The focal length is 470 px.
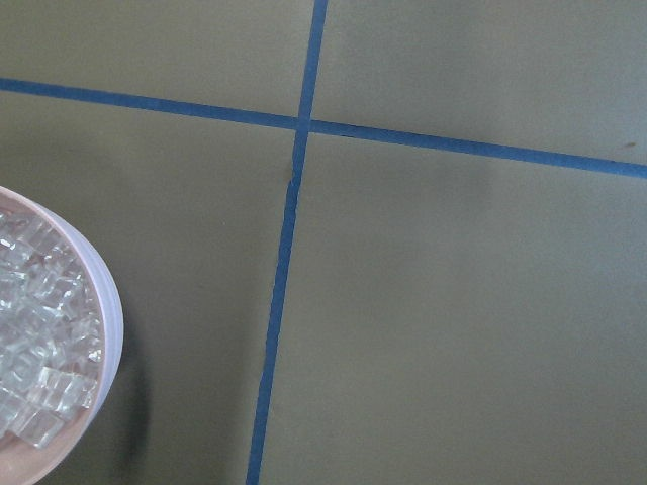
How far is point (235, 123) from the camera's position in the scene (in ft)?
1.223

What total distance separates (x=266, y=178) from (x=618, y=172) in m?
0.280

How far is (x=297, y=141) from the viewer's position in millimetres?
372

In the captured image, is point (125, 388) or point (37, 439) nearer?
point (37, 439)

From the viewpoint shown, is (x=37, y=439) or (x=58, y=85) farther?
(x=58, y=85)

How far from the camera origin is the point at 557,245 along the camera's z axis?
1.216 feet

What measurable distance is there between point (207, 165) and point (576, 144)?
294 mm

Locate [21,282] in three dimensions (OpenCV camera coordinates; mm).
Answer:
(-205, 28, 316)

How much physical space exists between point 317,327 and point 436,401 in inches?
4.36

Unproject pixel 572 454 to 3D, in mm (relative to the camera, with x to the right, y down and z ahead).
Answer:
(197, 170, 370)

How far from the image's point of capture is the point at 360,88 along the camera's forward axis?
1.220ft

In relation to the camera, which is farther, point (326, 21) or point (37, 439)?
point (326, 21)

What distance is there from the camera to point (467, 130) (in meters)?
0.371

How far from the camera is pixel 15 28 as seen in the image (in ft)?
1.228

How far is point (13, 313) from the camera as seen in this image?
31.4cm

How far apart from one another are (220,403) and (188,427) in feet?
0.106

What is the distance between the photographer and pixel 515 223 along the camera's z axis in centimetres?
37.1

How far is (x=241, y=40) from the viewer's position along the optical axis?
0.373 m

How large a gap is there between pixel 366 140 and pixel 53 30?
0.876 feet

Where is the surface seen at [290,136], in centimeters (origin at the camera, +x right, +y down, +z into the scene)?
(-2.7, -8.3, 37.2)

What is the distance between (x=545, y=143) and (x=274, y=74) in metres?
0.222
